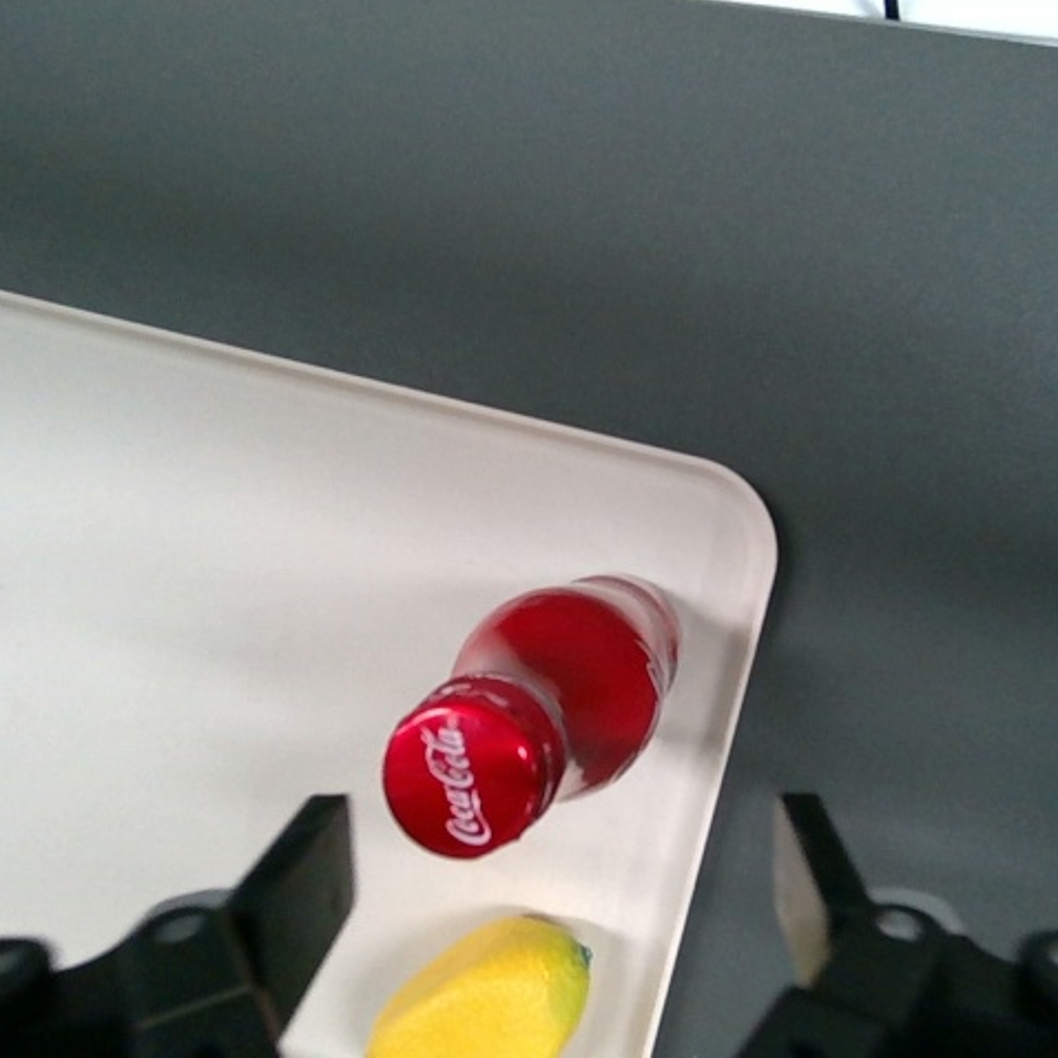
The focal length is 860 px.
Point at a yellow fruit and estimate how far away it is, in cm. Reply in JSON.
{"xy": [501, 992], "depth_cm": 27.6}
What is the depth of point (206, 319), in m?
0.339
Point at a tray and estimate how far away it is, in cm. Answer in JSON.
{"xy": [187, 561], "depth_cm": 33.7}
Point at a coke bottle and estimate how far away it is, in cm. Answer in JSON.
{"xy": [545, 709], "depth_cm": 14.8}
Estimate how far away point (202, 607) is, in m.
0.336
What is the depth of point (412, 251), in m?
0.330
